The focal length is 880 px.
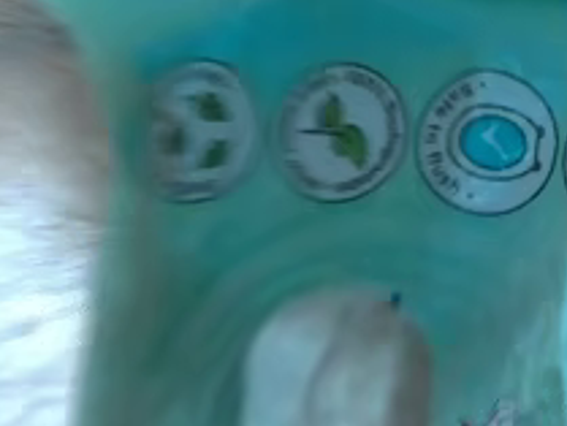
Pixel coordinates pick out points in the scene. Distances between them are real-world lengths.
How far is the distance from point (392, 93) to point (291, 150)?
13 mm

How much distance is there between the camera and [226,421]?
10.5 centimetres

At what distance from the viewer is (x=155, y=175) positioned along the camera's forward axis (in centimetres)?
10.5

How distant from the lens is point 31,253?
0.120 m

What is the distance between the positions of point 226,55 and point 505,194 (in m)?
0.036

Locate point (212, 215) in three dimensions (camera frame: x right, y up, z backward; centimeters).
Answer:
(-0.8, 0.0, -10.3)

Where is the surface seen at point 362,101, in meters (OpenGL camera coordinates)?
(0.009, 0.012, -0.098)

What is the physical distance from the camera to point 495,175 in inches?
3.92

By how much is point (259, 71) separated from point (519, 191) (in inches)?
1.29

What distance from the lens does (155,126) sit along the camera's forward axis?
0.103 m

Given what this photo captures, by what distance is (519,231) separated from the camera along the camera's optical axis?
0.102 m

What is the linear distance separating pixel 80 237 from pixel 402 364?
4.7 cm

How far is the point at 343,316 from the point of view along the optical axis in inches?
4.00

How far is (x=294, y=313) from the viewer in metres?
0.102

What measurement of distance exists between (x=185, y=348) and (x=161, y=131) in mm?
26

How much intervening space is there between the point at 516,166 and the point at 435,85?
0.013m

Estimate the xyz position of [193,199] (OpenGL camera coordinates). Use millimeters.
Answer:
(-10, 2, -103)

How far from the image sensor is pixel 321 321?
0.334 feet
